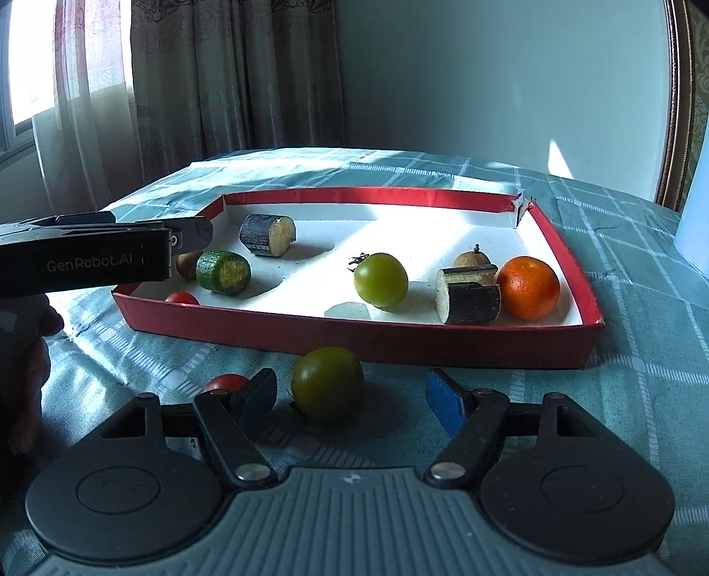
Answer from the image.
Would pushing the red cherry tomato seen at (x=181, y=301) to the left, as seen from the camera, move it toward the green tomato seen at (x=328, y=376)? no
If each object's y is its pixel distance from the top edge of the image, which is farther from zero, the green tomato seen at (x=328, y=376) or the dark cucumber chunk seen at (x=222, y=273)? the green tomato
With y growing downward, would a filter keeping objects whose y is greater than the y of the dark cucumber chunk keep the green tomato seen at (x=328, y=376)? yes
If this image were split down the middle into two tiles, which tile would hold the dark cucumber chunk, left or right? left
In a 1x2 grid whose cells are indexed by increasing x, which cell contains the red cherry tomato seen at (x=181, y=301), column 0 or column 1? column 0
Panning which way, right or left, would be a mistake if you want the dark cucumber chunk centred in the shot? right
